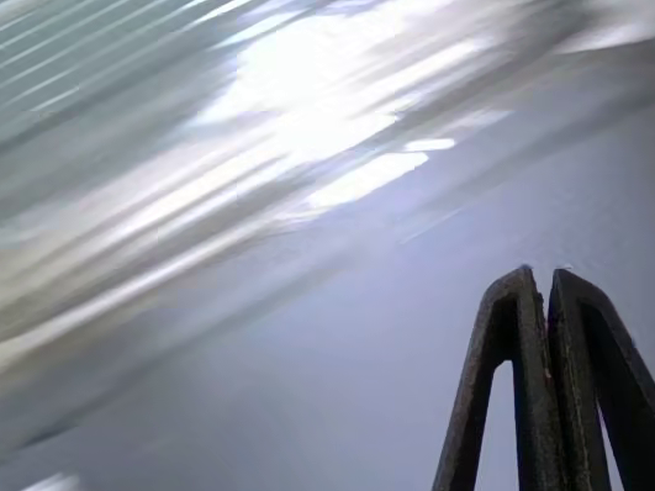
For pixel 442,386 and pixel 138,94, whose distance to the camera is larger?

pixel 442,386

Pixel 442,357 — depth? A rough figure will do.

around 71 cm

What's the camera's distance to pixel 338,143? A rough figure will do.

around 55 cm

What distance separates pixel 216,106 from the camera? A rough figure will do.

around 52 cm

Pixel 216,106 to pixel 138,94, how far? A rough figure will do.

around 4 cm

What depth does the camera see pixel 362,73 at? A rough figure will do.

around 53 cm

